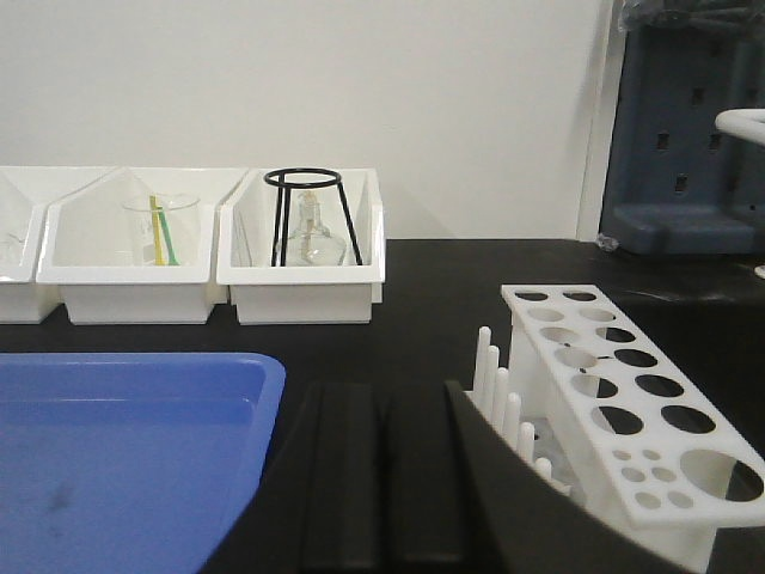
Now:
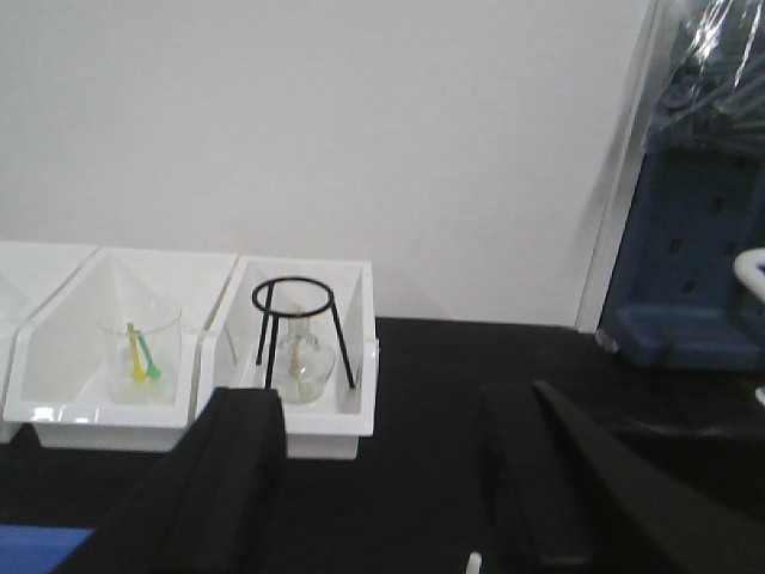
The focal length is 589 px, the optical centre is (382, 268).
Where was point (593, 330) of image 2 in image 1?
[594, 238]
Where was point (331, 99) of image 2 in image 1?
[329, 19]
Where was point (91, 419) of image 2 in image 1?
[119, 279]
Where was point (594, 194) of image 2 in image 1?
[582, 99]
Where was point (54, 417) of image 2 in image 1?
[84, 279]
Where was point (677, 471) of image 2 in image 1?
[683, 328]
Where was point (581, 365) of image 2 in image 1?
[584, 260]
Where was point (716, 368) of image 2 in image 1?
[715, 251]
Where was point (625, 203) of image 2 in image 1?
[612, 104]
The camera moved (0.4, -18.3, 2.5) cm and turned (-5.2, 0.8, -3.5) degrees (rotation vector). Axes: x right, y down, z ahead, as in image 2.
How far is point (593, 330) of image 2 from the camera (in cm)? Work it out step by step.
Match in image 1: (594, 238)
Lens distortion: small
Without the rotation = (594, 238) rotated by (5.2, -0.8, 3.5) degrees = (589, 197)
Disparity in y = 197 - 330 = -133 px
Pixels from centre = 197 - 268 = -71 px
Depth = (focal length * move down - pixels from centre * move ahead) / disparity = (589 * (-18.3) - (-71) * 2.5) / (-133) = (-10778.7 - (-177.5)) / (-133) = -10601.2 / (-133) = 79.7 cm
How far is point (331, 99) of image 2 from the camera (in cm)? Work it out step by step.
Match in image 1: (329, 19)
Lens distortion: small
Without the rotation = (329, 19) rotated by (5.2, -0.8, 3.5) degrees = (336, -50)
Disparity in y = -50 - 99 = -149 px
Pixels from centre = -50 - 268 = -318 px
Depth = (focal length * move down - pixels from centre * move ahead) / disparity = (589 * (-18.3) - (-318) * 2.5) / (-149) = (-10778.7 - (-795)) / (-149) = -9983.7 / (-149) = 67.0 cm
